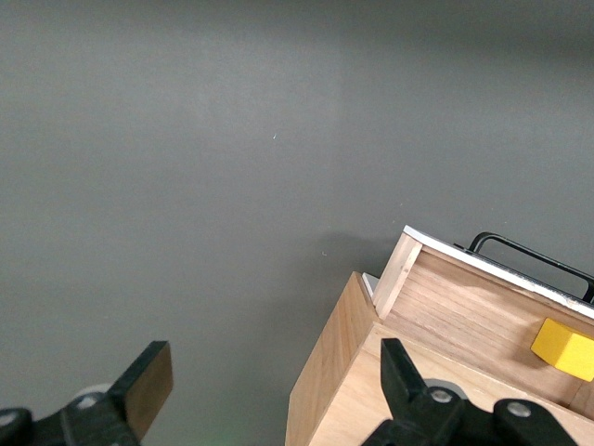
more distant of the block located at (565, 348) / the surface at (302, 106) = surface at (302, 106)
est. distance the drawer located at (482, 298) to the block located at (565, 348) (cm) = 10.4
distance from camera to the surface at (30, 272) (cm) = 62.2
depth of the drawer located at (482, 298) (cm) = 47.0
Euclidean distance the surface at (251, 211) to the surface at (152, 190) (cm) = 16.8
distant one of the surface at (510, 256), the surface at (346, 327) = surface at (510, 256)
distant one of the surface at (152, 190), the surface at (419, 345) = surface at (152, 190)
